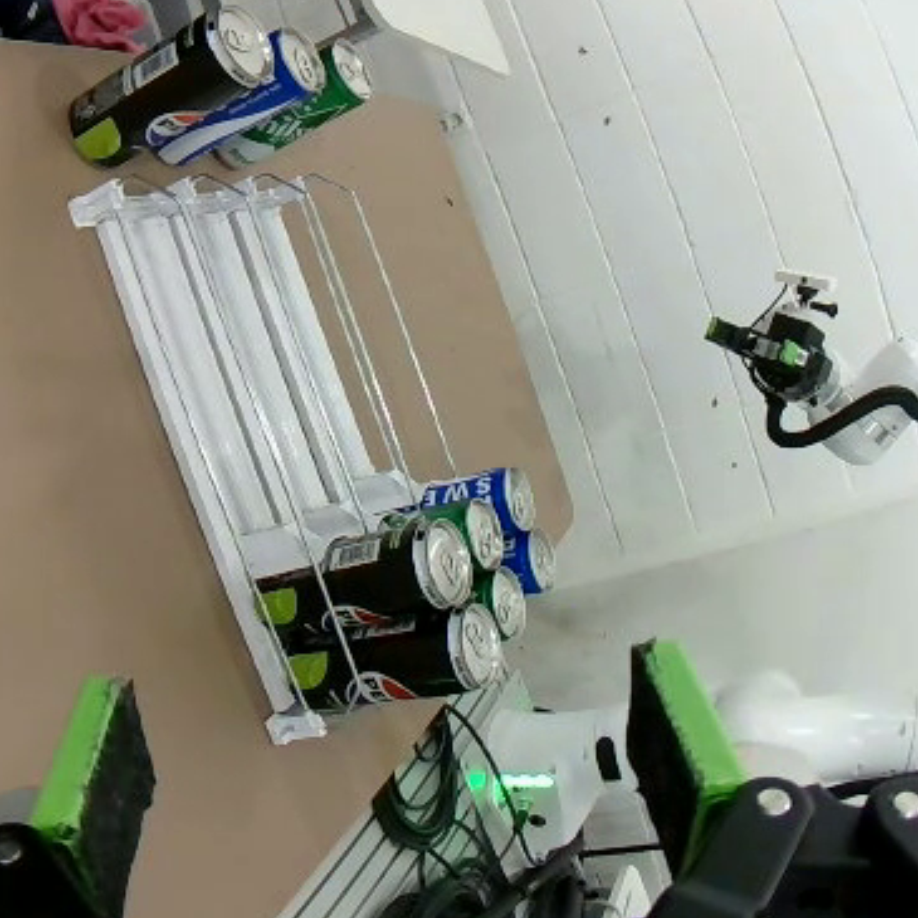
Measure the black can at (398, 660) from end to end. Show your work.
Actual size ≈ 13.2 cm
Endpoints: (298, 679), (498, 643)
Size in pixels = √((498 − 298)² + (679 − 643)²) = 203 px
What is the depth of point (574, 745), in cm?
104.7
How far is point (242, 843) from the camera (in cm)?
52.0
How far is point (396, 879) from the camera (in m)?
0.877
